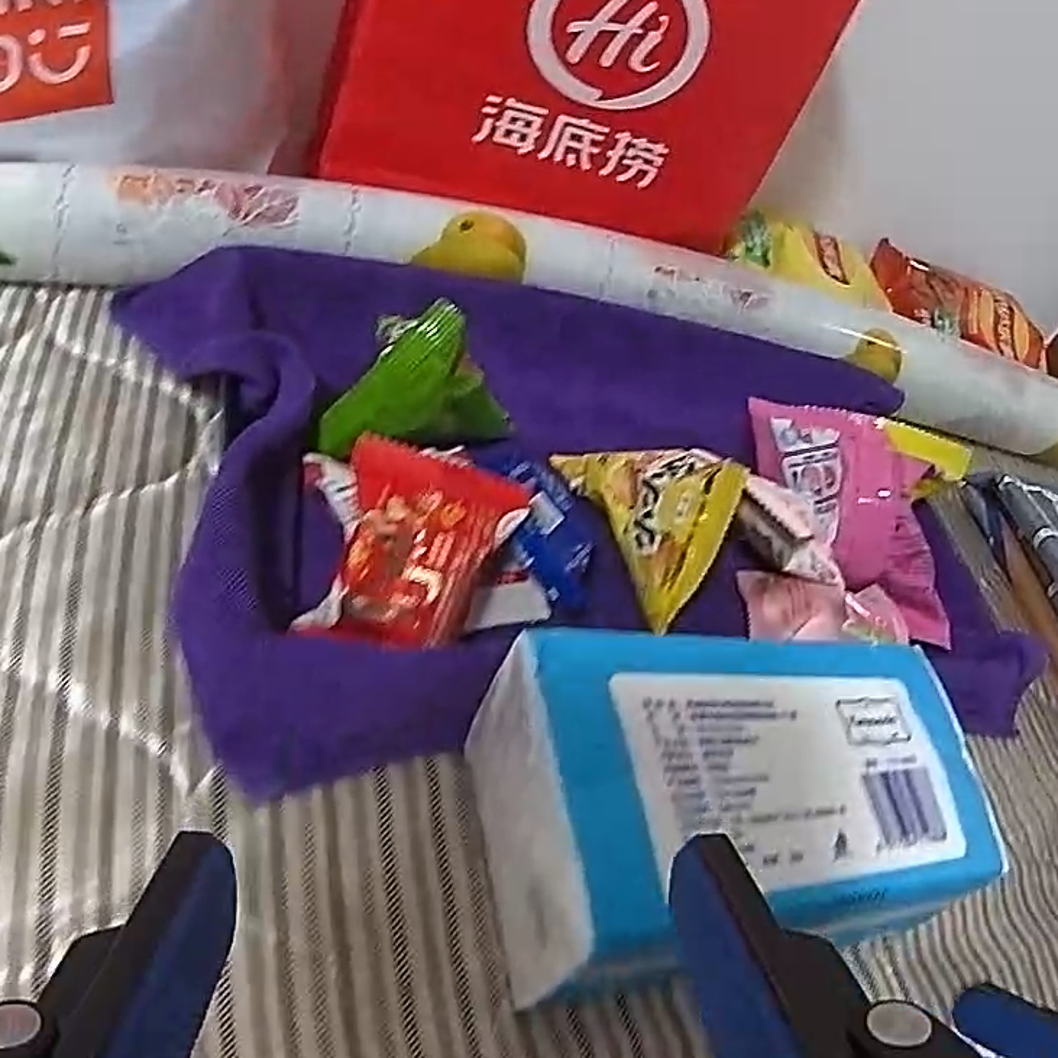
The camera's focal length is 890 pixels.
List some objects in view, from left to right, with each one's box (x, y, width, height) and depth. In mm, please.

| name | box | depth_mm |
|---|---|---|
| purple towel | [114, 247, 928, 550] | 231 |
| green snack packet | [316, 300, 196, 160] | 299 |
| red snack packet | [333, 436, 198, 212] | 258 |
| blue tissue pack | [466, 628, 538, 381] | 231 |
| yellow snack packet | [550, 449, 197, 183] | 299 |
| yellow snack packet | [724, 208, 170, 105] | 493 |
| pink snack packet | [737, 572, 173, 71] | 322 |
| pink snack packet | [748, 398, 201, 250] | 331 |
| red snack packet | [870, 239, 176, 132] | 557 |
| yellow snack packet | [880, 418, 93, 81] | 346 |

